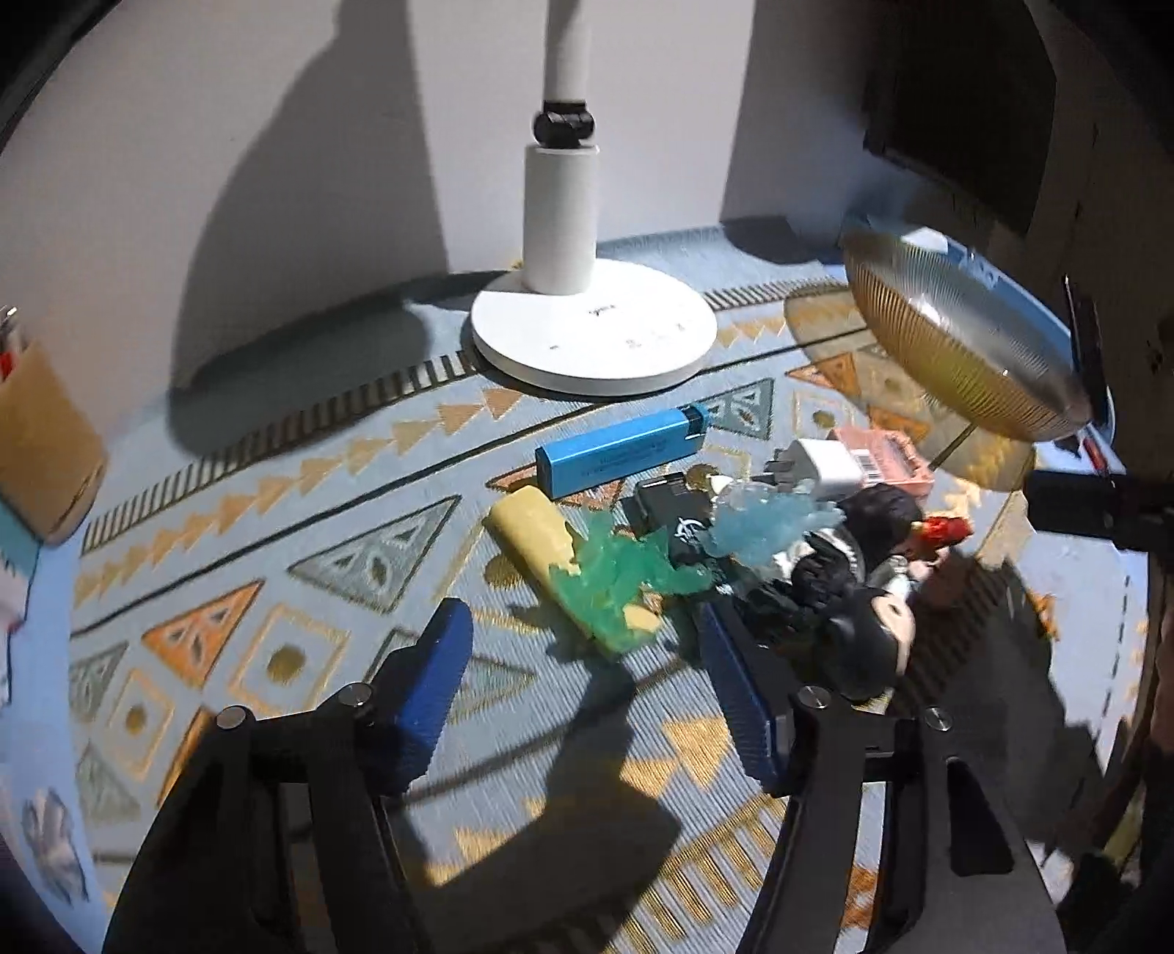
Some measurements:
Q: Would a block dropped immediately to the image-right of the white charger crowd the space between the white charger and the yellow block at (x=537, y=537)?
A: No.
Q: Which way should the white charger slide to get farther from the centre of the photo, right or left?
A: Right.
Q: Would the horizontal pixel coordinate of the centre be larger than that of the pink box at (x=889, y=456)?
A: No.
